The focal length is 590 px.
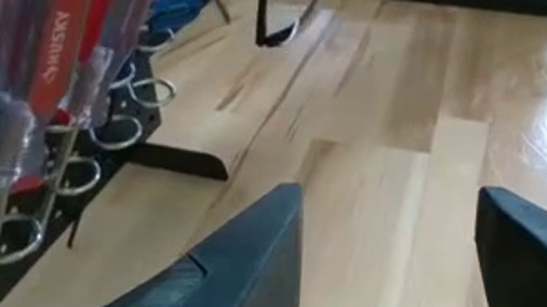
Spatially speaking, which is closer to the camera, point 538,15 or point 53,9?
point 53,9

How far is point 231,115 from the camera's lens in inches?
18.80

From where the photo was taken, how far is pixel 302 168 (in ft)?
1.39

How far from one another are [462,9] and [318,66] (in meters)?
0.20

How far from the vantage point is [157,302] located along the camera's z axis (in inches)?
2.61

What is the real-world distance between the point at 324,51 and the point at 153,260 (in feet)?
0.92

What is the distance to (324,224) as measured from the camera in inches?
14.79

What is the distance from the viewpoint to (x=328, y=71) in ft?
1.73

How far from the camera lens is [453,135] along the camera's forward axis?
44.3 centimetres

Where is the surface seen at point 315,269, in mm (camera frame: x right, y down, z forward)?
(25, 67, 346)

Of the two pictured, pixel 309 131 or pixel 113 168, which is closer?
pixel 113 168

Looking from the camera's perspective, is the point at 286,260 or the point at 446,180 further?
the point at 446,180

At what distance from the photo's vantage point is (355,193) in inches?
15.59

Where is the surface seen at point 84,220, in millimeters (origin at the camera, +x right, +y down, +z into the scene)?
(-119, 42, 390)

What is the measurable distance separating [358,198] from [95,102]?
194 millimetres

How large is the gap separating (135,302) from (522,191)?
14.59 inches

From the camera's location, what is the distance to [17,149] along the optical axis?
0.23 metres

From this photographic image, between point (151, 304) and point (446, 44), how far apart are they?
21.33 inches

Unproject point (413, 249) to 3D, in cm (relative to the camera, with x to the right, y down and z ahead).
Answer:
(8.5, 5.8, 35.5)

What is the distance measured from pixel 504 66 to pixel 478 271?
0.841ft

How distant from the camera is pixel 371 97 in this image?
1.610 feet

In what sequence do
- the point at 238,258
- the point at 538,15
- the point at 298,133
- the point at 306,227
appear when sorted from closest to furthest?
the point at 238,258 → the point at 306,227 → the point at 298,133 → the point at 538,15

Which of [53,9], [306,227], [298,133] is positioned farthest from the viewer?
[298,133]
